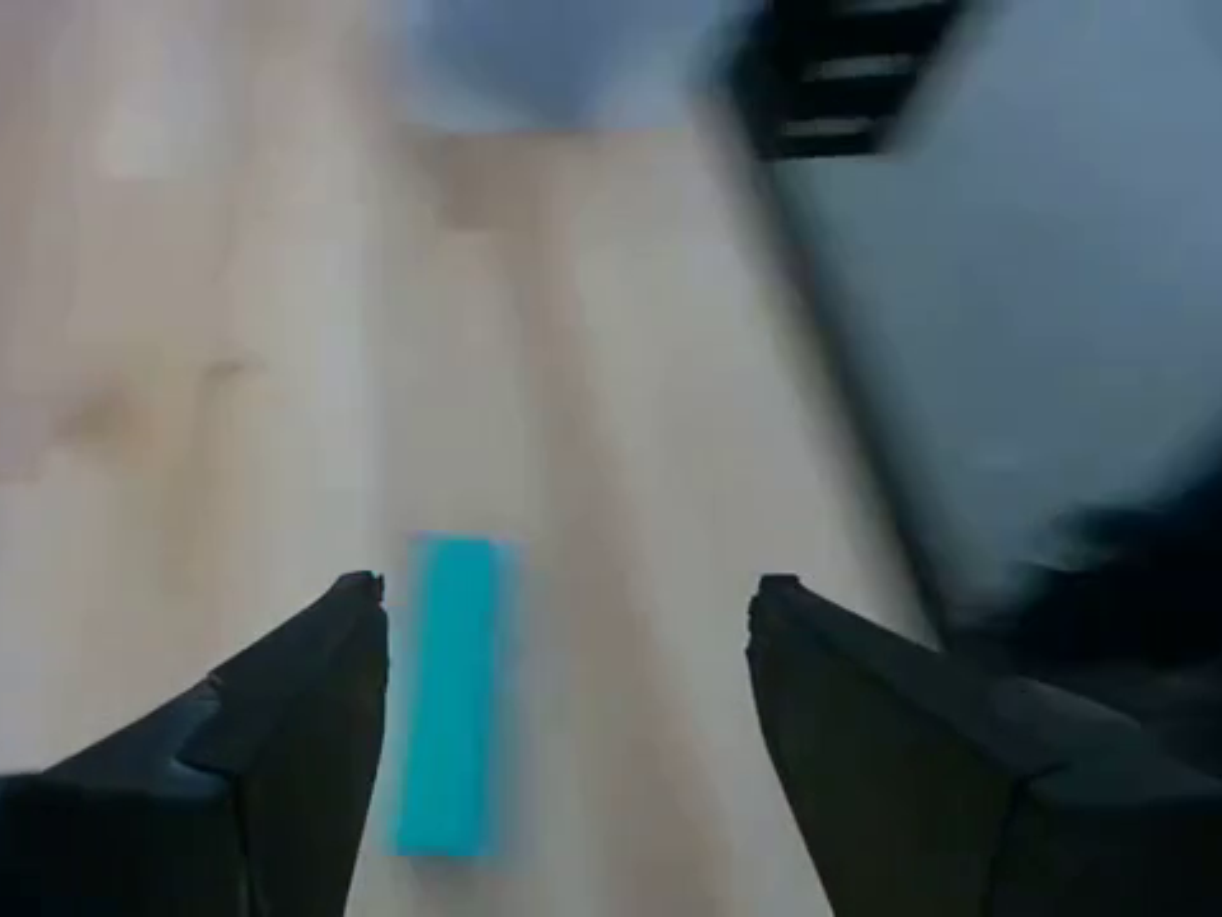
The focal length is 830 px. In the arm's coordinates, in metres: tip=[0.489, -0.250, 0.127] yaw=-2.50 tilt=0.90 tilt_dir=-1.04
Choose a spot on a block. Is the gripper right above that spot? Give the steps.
Block: pixel (449, 689)
Where the gripper would land: (480, 768)
Gap right in the image ≈ -0.007 m
Gap up in the image ≈ 0.019 m
Image right, in the arm's axes = (cos(yaw), sin(yaw)) = (cos(-2.50), sin(-2.50)) = (-0.801, -0.598)
Image up, in the arm's axes = (-sin(yaw), cos(yaw)) = (0.598, -0.801)
Move = gap right × image right + gap up × image up = -0.007 × (-0.801, -0.598) + 0.019 × (0.598, -0.801) = (0.017, -0.011) m
Goal = tip + move = (0.489, -0.250) + (0.017, -0.011) = (0.506, -0.261) m
Distance to move = √(0.017² + (-0.011)²) = 0.02025 m
Lined up (within 0.02 m)? 0.02025 ≥ 0.02, so no
